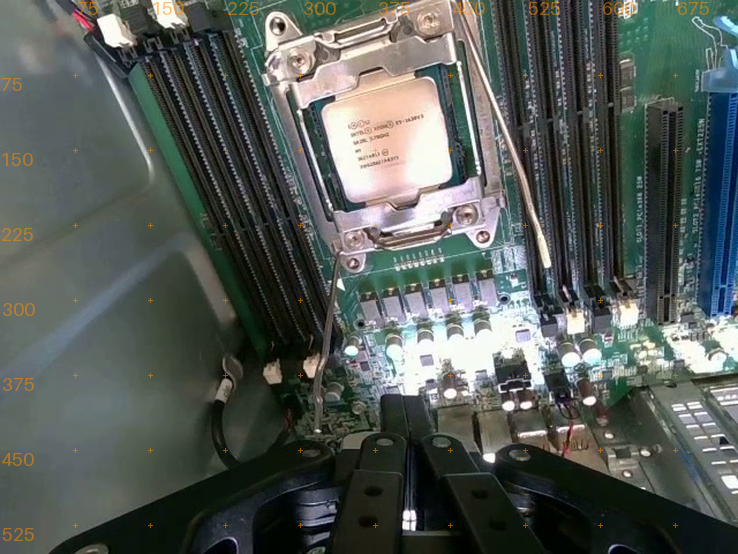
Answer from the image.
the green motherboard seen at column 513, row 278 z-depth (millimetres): 197
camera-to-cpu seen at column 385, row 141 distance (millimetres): 167
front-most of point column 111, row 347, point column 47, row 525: point column 47, row 525
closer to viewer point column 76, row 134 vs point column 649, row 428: point column 76, row 134
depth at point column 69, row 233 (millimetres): 138
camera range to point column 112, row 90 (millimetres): 169
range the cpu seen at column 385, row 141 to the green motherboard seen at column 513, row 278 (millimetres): 82
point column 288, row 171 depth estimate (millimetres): 184
